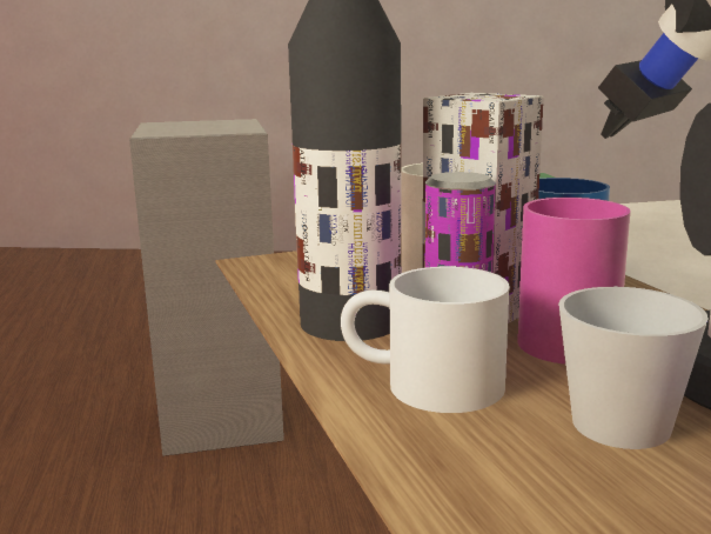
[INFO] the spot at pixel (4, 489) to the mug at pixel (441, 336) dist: 1910 mm
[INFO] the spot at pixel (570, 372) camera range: 459 mm
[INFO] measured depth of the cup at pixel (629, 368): 423 mm
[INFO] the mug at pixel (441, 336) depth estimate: 481 mm
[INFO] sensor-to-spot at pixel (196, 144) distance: 1937 mm
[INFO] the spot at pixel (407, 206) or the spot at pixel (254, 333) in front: the spot at pixel (407, 206)
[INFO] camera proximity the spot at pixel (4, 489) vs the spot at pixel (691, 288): the spot at pixel (691, 288)
